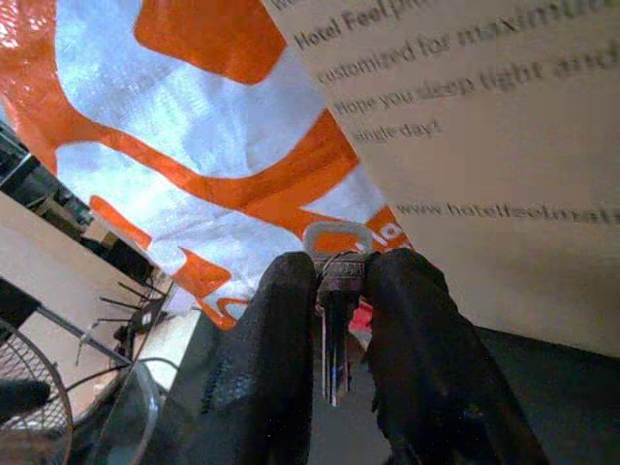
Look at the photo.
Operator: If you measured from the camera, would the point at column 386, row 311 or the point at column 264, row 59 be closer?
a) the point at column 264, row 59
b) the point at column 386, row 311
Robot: b)
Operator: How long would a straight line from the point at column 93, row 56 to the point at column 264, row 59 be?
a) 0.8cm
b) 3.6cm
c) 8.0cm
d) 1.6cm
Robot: c)
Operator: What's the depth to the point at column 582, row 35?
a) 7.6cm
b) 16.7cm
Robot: a)
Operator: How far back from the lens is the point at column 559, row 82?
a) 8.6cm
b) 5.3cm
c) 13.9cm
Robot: a)
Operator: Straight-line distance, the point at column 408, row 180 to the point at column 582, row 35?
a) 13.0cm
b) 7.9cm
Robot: b)
